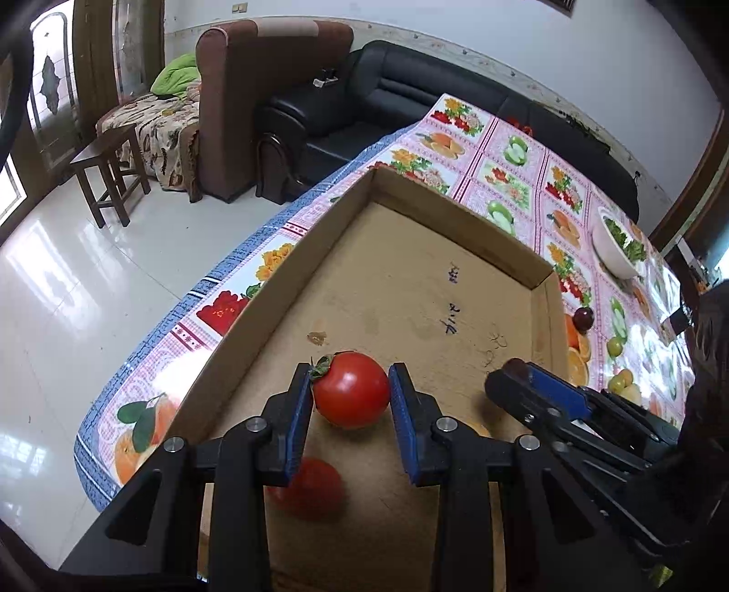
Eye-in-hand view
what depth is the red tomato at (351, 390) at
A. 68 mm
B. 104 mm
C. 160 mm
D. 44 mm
B. 104 mm
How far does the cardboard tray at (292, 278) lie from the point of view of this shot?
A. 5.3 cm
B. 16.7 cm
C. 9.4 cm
B. 16.7 cm
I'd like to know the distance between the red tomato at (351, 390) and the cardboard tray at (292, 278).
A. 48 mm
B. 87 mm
B. 87 mm
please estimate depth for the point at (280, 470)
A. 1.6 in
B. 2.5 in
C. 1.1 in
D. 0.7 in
B. 2.5 in
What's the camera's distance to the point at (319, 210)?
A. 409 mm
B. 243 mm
B. 243 mm
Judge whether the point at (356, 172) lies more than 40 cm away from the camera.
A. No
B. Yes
A. No
